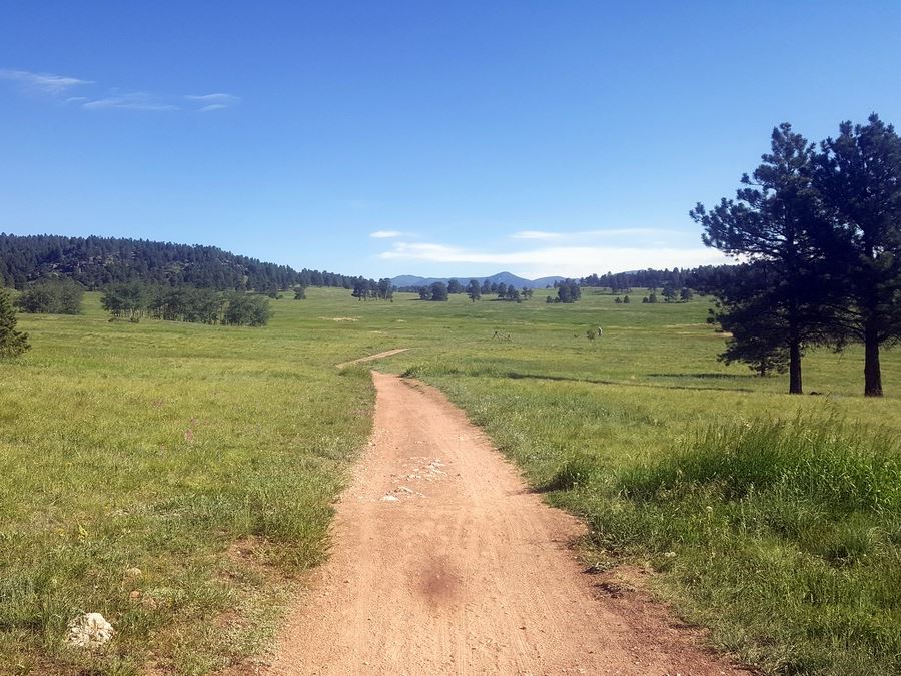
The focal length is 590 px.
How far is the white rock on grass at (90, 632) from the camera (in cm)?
432.8
